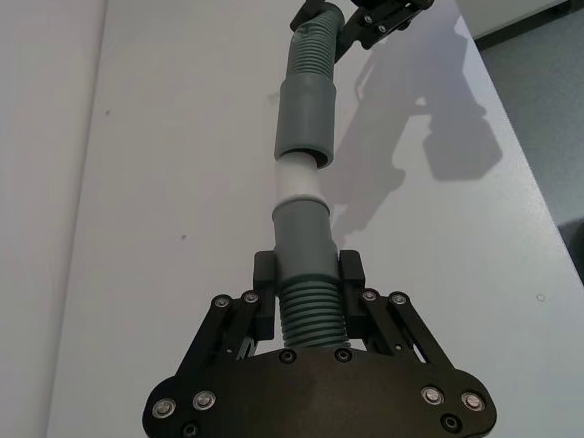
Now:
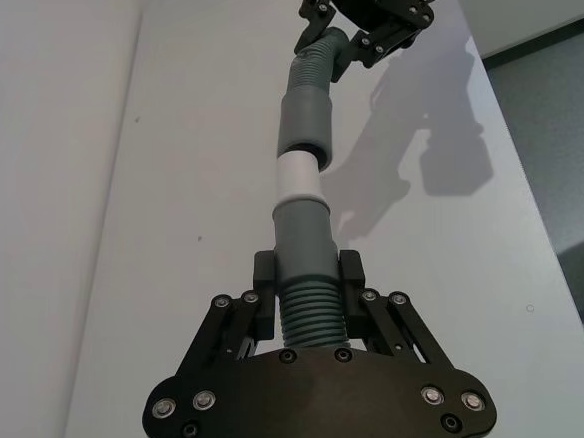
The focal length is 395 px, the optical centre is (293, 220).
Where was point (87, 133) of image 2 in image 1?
[52, 127]
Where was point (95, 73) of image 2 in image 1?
[59, 61]
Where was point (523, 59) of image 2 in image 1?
[497, 49]
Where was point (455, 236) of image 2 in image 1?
[457, 227]
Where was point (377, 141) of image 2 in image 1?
[369, 129]
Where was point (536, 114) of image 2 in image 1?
[511, 103]
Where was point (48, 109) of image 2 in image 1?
[6, 100]
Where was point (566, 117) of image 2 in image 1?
[540, 106]
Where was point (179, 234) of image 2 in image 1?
[159, 234]
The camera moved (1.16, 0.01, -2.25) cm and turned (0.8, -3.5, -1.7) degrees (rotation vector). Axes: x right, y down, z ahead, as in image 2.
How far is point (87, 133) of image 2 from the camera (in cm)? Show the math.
In image 1: (52, 127)
Lens distortion: small
With the camera's turn undone = (52, 127) rotated by (-0.8, 3.5, 1.7) degrees = (87, 129)
Disparity in y = 129 − 133 = -4 px, too small to triangulate
Estimated depth ≈ 45.9 cm
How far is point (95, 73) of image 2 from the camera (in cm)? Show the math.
In image 1: (59, 61)
Lens distortion: small
With the camera's turn undone = (59, 61) rotated by (-0.8, 3.5, 1.7) degrees = (96, 66)
Disparity in y = 66 − 73 = -7 px, too small to triangulate
Estimated depth ≈ 49.2 cm
